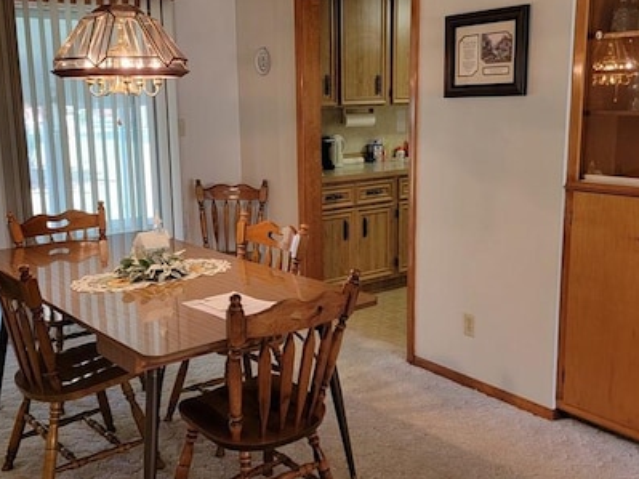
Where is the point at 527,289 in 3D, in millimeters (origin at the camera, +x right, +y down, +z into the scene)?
(949, 226, 3140)

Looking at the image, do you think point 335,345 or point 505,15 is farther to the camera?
point 505,15

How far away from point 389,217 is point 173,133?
68.5 inches

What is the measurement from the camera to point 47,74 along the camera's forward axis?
154 inches

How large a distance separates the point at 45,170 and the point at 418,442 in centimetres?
269

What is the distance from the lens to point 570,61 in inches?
111

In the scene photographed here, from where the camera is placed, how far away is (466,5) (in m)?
3.19

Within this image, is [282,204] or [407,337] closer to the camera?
[407,337]

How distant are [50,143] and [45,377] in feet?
6.69

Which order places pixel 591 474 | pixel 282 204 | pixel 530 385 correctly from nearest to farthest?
1. pixel 591 474
2. pixel 530 385
3. pixel 282 204

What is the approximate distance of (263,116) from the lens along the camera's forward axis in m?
4.58

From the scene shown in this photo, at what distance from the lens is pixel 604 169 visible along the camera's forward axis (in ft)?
9.55

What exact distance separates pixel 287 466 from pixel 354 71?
10.8 ft

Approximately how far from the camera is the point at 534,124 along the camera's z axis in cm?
298

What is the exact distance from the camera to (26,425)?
284 cm

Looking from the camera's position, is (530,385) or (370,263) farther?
(370,263)

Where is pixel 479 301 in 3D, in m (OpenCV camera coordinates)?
(0.79, 0.31, 3.37)

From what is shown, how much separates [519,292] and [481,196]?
485 mm

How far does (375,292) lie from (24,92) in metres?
2.82

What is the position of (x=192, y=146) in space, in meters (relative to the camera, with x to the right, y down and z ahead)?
(-0.88, -0.64, 4.60)

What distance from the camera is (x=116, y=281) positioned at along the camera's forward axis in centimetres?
261

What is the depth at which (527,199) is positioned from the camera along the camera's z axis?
3067mm

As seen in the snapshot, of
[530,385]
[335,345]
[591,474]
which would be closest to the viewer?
[335,345]
